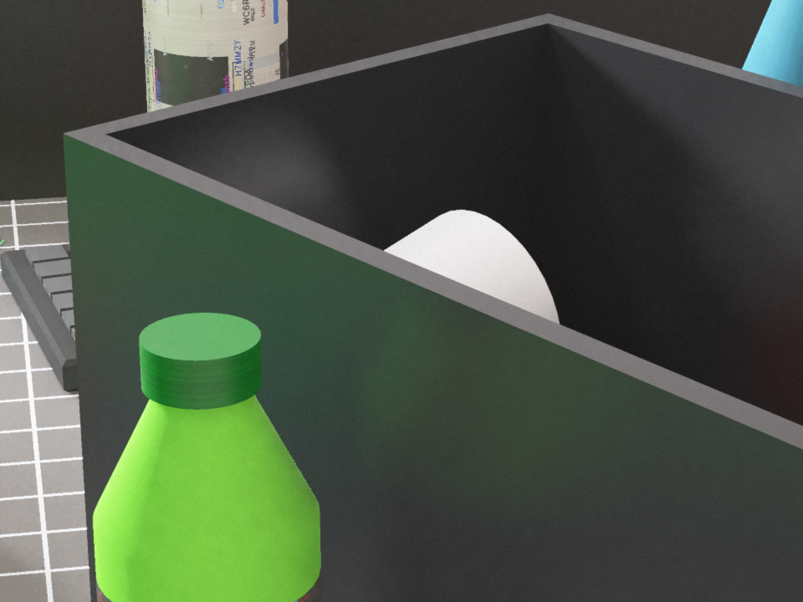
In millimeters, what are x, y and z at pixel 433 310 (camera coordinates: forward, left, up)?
(590, -8, -2)

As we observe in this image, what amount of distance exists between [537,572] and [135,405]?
6.83 inches

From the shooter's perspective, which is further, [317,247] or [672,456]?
[317,247]

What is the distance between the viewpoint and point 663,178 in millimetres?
790

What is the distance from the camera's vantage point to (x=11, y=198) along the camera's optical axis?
4.158 feet

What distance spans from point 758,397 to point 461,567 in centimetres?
20.5

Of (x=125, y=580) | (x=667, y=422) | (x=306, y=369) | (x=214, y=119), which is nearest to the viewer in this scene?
(x=667, y=422)

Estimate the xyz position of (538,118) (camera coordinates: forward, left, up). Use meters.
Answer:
(0.824, -0.047, 0.063)

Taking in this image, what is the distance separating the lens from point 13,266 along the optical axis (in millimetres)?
1030

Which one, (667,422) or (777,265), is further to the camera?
(777,265)

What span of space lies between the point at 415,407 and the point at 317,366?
40mm

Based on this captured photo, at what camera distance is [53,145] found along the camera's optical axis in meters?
1.261

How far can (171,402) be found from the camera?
0.578 metres

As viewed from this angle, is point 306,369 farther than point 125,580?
Yes

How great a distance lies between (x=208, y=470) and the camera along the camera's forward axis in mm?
580

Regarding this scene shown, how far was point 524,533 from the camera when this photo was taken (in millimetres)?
585

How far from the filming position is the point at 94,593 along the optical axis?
761 mm

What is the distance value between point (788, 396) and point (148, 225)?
0.224 m

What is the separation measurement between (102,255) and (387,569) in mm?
140

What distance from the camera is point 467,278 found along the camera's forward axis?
2.380 ft

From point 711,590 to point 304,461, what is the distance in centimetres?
14.9

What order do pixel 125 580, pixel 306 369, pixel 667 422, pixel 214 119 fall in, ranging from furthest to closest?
pixel 214 119, pixel 306 369, pixel 125 580, pixel 667 422

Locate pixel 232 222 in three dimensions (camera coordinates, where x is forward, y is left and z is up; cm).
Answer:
(64.8, 4.6, 2.1)
